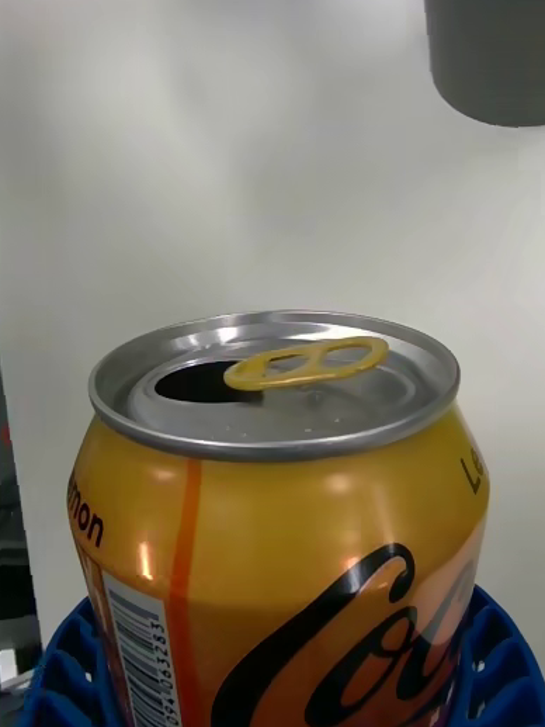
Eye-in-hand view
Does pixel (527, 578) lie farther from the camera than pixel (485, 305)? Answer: No
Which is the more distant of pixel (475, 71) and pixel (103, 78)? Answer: Pixel (103, 78)
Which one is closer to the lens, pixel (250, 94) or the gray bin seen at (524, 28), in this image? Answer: The gray bin seen at (524, 28)
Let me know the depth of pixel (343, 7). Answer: Approx. 0.579 m
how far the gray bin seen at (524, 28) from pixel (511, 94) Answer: Approx. 0.057 m
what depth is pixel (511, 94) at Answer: Approx. 0.421 m
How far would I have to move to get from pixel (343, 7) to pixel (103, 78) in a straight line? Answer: Approx. 0.268 m
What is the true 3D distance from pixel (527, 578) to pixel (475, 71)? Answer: Approx. 0.362 m
